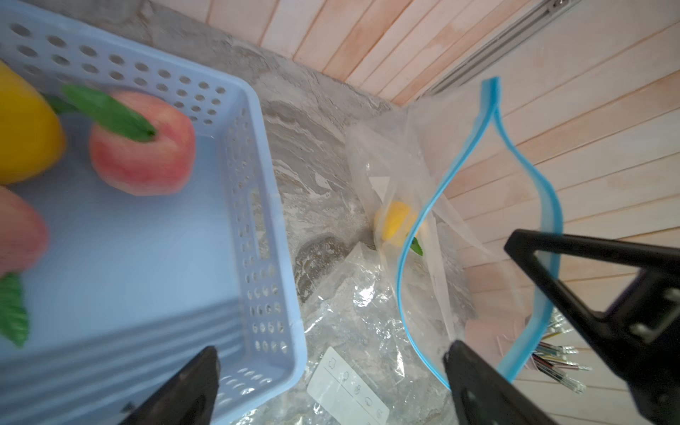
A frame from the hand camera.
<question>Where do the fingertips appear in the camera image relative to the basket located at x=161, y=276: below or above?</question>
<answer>below</answer>
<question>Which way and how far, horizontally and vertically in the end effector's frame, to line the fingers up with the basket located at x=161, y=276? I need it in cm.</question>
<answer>left: 15.1 cm, then down: 5.0 cm</answer>
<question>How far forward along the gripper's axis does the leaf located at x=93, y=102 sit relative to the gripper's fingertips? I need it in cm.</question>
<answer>11.1 cm</answer>
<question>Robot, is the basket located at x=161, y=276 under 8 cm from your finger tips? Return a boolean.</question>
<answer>false</answer>
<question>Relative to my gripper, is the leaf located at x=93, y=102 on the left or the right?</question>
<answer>left</answer>
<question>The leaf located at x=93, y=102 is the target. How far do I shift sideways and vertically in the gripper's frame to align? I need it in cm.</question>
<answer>left: 15.9 cm, then up: 8.1 cm</answer>
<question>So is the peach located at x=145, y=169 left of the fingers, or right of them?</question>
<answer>left</answer>
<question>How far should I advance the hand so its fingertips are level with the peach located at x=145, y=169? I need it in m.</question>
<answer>0.110 m</answer>
